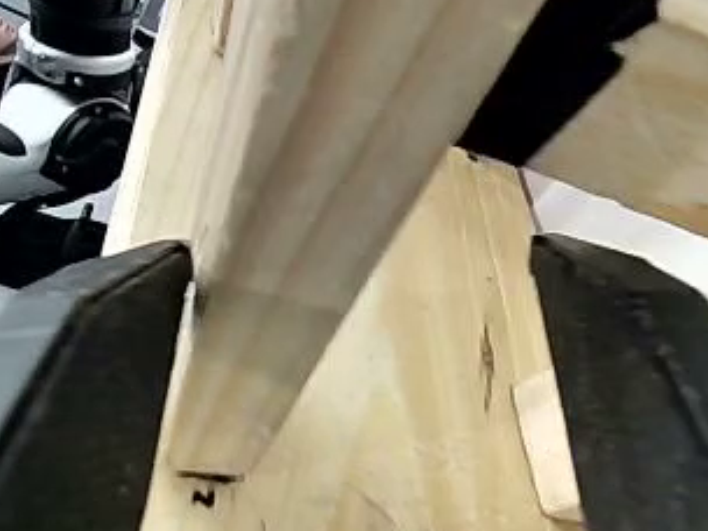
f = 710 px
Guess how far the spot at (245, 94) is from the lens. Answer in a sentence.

The depth of the spot at (245, 94) is 65mm.

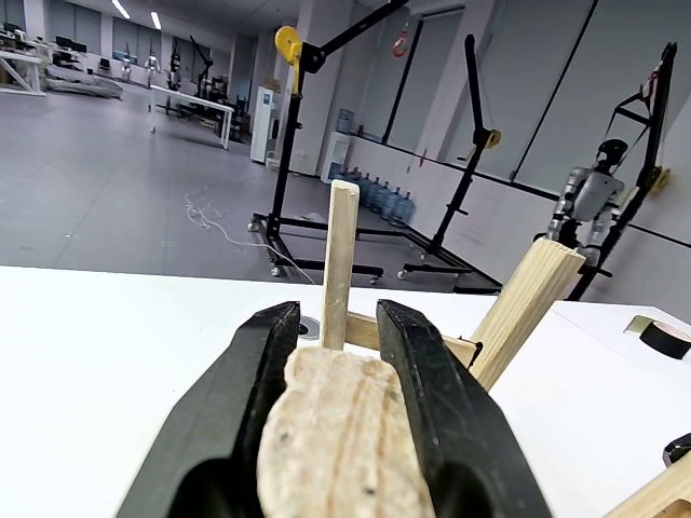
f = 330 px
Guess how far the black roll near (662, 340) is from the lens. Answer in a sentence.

The depth of the black roll near (662, 340) is 759mm.

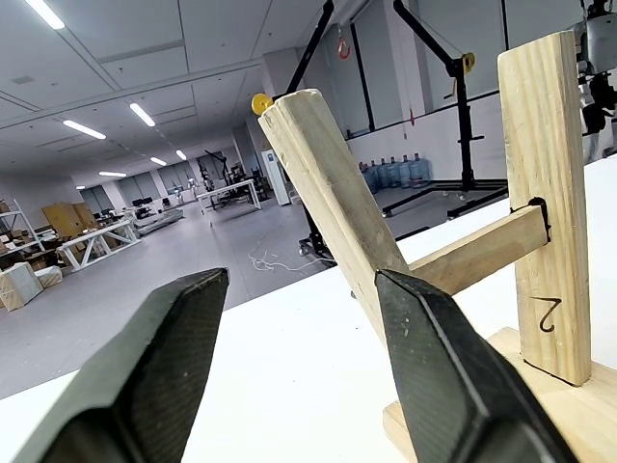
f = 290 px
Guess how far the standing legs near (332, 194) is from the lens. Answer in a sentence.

The depth of the standing legs near (332, 194) is 130mm.

